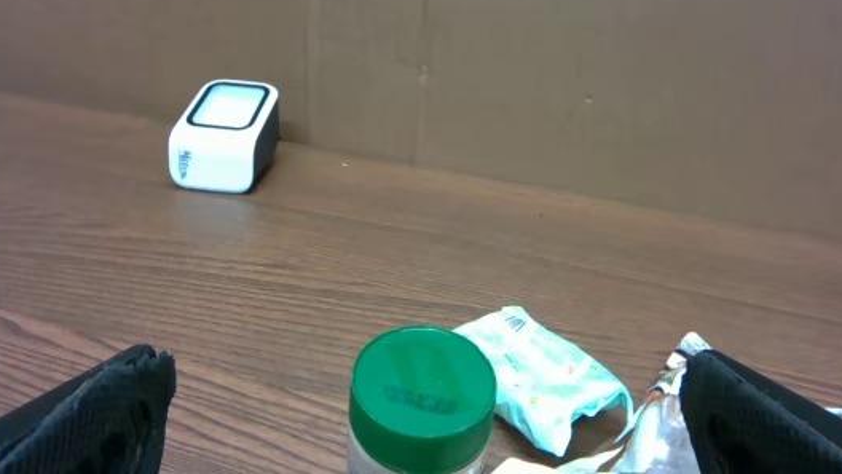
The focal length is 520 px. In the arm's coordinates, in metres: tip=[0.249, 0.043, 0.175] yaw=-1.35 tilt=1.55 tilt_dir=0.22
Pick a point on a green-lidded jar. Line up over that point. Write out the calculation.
Green-lidded jar: at (421, 387)
Spot straight below the gripper: below the picture
Gap right in the picture ~ 0.002 m
Gap up in the picture ~ 0.093 m
Picture right, in the arm's axes = (cos(yaw), sin(yaw)) = (cos(-1.35), sin(-1.35)) = (0.219, -0.976)
Picture up, in the arm's axes = (-sin(yaw), cos(yaw)) = (0.976, 0.219)
Move = gap right * picture right + gap up * picture up = 0.002 * (0.219, -0.976) + 0.093 * (0.976, 0.219) = (0.091, 0.018) m
Goal = tip + move = (0.249, 0.043) + (0.091, 0.018) = (0.340, 0.061) m
Length of the move = sqrt(0.091**2 + 0.018**2) = 0.093 m
Lined up before moving (within 0.02 m)? 0.093 >= 0.02, so no
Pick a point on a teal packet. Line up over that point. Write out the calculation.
Teal packet: at (557, 387)
Spot straight below the gripper: below the picture
Gap right in the picture ~ 0.084 m
Gap up in the picture ~ 0.152 m
Picture right, in the arm's axes = (cos(yaw), sin(yaw)) = (cos(-1.35), sin(-1.35)) = (0.219, -0.976)
Picture up, in the arm's axes = (-sin(yaw), cos(yaw)) = (0.976, 0.219)
Move = gap right * picture right + gap up * picture up = 0.084 * (0.219, -0.976) + 0.152 * (0.976, 0.219) = (0.167, -0.049) m
Goal = tip + move = (0.249, 0.043) + (0.167, -0.049) = (0.416, -0.006) m
Length of the move = sqrt(0.167**2 + (-0.049)**2) = 0.174 m
Lined up before moving (within 0.02 m)? 0.174 >= 0.02, so no
